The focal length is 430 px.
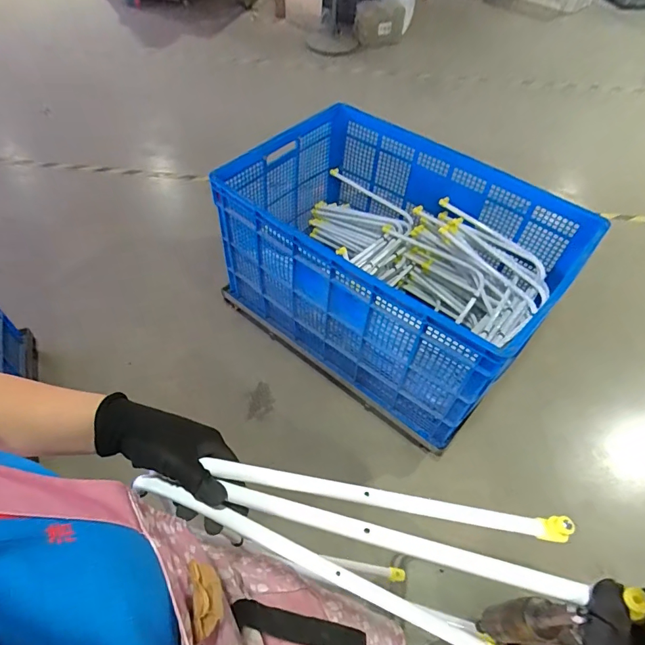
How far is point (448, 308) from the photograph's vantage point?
1.723 m

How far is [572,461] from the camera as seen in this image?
5.177 ft

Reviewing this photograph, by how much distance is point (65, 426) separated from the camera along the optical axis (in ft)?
1.263

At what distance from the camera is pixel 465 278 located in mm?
1689

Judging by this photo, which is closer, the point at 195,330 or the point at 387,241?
the point at 387,241

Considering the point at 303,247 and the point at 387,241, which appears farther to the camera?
the point at 387,241

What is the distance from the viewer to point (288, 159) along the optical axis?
1631 millimetres

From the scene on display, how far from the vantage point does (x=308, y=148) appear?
5.502ft

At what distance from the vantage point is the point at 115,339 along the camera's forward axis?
2.446 meters

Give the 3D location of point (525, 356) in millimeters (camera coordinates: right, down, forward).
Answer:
(881, 153, 1909)

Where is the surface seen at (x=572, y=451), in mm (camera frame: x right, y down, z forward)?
(922, 480, 1601)

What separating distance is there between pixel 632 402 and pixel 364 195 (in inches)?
52.37

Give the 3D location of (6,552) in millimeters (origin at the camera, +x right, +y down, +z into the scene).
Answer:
(-139, 101, 176)

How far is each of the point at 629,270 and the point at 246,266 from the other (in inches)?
63.91

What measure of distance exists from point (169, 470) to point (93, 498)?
14.9cm

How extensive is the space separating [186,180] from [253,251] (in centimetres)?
135.0

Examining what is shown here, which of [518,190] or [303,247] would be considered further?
[518,190]

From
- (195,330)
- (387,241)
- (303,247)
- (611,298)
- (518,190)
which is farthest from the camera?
(195,330)

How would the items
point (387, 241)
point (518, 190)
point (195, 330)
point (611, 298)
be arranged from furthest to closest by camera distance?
point (195, 330)
point (611, 298)
point (387, 241)
point (518, 190)

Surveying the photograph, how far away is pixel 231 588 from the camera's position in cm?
44.2

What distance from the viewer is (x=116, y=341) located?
2.439 meters

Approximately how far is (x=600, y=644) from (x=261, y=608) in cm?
33.3

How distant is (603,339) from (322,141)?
54.96 inches
